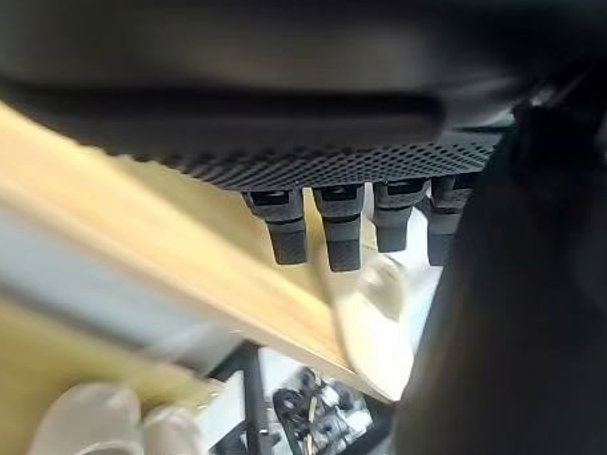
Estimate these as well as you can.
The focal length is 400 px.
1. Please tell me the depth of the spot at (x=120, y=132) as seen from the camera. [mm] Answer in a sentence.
The z-distance from the camera to the spot at (x=120, y=132) is 68 mm.
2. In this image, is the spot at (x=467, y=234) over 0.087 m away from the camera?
no
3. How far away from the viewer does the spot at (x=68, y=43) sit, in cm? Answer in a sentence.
Relative to the camera, the spot at (x=68, y=43) sits at a depth of 5.5 cm.
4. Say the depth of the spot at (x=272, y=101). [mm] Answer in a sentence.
The spot at (x=272, y=101) sits 62 mm from the camera.
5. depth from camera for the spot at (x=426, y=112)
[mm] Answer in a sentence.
Seen from the camera, the spot at (x=426, y=112) lies at a depth of 61 mm.
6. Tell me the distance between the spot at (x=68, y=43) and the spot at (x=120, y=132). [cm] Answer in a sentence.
The direct distance between the spot at (x=68, y=43) and the spot at (x=120, y=132) works out to 1.5 cm.
